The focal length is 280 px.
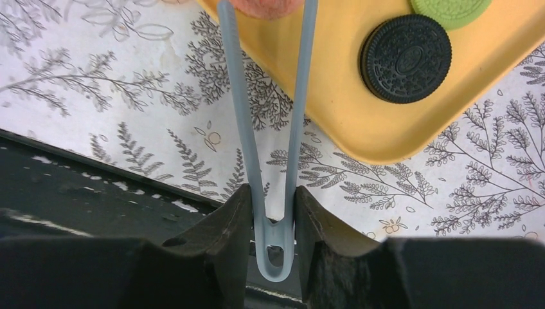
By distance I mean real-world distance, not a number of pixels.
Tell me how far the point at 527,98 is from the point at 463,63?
1.93 inches

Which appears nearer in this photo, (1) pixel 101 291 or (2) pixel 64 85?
(1) pixel 101 291

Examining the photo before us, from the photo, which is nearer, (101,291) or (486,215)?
(101,291)

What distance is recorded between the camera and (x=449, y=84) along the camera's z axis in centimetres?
15.9

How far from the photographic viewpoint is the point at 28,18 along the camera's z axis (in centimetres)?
15.3

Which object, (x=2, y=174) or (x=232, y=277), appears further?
(x=2, y=174)

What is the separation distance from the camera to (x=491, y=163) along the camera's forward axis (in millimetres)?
174

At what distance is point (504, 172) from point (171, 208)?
0.21m

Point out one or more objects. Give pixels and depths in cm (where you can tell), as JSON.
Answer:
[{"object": "black cookie", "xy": [405, 58], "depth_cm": 14.4}, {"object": "pink sprinkled pastry", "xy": [267, 6]}]

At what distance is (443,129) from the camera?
6.02 inches

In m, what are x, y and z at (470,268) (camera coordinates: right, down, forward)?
(0.022, 0.013, 0.031)

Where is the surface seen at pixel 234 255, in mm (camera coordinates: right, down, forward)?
(-12, 28, 79)

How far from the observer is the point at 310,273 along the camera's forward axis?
0.258 feet

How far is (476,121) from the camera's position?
6.61 inches

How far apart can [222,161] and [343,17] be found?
0.11 meters

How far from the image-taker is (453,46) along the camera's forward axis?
0.15 m

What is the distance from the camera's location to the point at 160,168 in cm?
17.3

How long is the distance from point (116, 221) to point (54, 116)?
74mm
